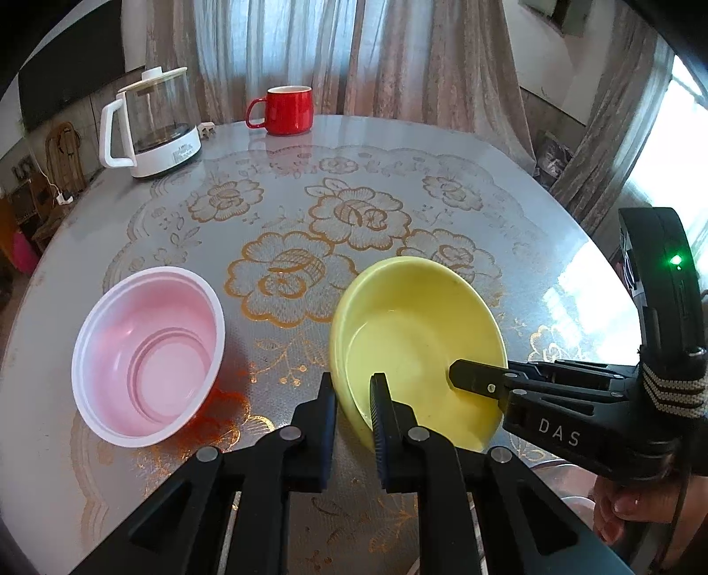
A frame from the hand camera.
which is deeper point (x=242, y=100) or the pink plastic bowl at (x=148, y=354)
My answer is point (x=242, y=100).
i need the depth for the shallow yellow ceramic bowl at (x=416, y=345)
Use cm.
That's 18.0 centimetres.
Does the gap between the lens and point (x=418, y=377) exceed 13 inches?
Nope
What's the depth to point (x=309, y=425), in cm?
Approximately 8.6 centimetres.
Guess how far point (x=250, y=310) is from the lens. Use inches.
It's about 7.9 inches away.
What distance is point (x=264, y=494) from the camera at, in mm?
Somewhere near 52 millimetres.
